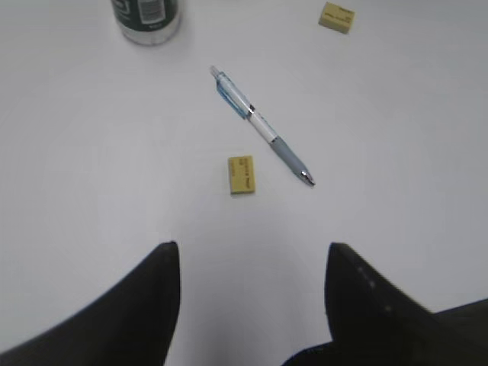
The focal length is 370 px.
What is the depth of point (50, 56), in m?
0.347
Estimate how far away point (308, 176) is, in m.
0.336
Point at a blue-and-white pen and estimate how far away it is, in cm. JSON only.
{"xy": [261, 126], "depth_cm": 34.4}
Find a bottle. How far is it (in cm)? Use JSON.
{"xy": [146, 17], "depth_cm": 32.2}
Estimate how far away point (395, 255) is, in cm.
33.5
